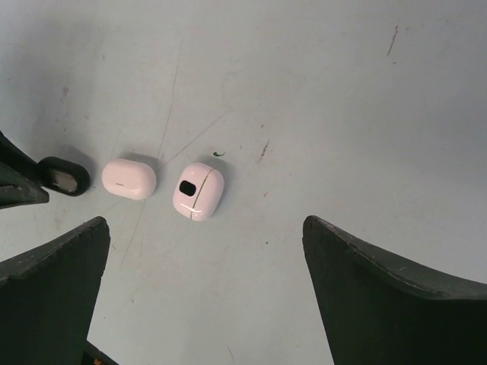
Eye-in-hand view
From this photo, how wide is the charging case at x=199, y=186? roughly 45 millimetres
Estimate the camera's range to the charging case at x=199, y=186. roughly 307 millimetres
